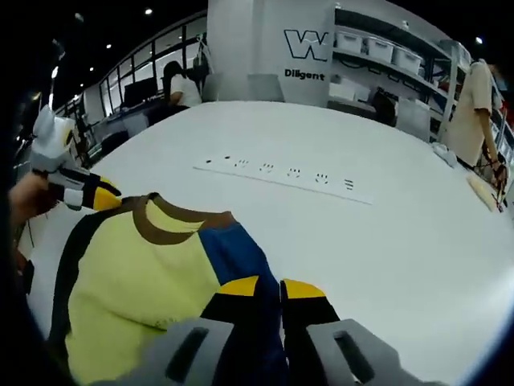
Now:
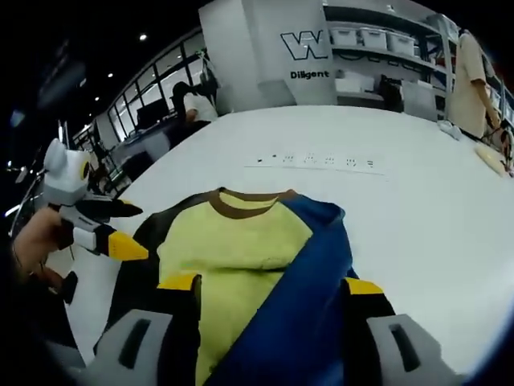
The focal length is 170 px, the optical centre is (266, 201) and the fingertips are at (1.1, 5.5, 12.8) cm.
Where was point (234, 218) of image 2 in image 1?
[150, 241]
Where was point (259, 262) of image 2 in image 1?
[153, 318]
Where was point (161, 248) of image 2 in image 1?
[81, 261]
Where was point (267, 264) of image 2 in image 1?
[164, 323]
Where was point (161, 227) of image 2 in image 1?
[87, 234]
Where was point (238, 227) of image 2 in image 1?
[149, 255]
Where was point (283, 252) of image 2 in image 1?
[183, 309]
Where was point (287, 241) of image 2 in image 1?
[190, 293]
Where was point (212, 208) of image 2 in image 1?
[133, 222]
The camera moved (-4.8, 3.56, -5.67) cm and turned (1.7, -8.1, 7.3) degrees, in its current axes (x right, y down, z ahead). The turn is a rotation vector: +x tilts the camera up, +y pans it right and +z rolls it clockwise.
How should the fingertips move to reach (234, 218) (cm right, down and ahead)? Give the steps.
Same point in image 1: (150, 241)
Lens distortion: too large to triangulate
Estimated depth ≈ 22.7 cm
Right of the camera = (x - centre x) × depth / focal length = (234 - 266) × 22.7 / 170 = -4.3 cm
Down from the camera = (y - centre y) × depth / focal length = (218 - 201) × 22.7 / 170 = 2.3 cm
From the fingertips = (right, down, depth) - fingertips = (-4.3, 2.3, 22.7) - (1.1, 5.5, 12.8) = (-5.4, -3.2, 9.9) cm
Between the fingers? no
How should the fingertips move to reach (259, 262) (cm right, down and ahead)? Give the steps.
Same point in image 1: (153, 318)
Lens distortion: too large to triangulate
Estimated depth ≈ 15.4 cm
Right of the camera ≈ -0.7 cm
Down from the camera ≈ 5.8 cm
From the fingertips = (right, down, depth) - fingertips = (-0.7, 5.8, 15.4) - (1.1, 5.5, 12.8) = (-1.8, 0.3, 2.6) cm
Between the fingers? no
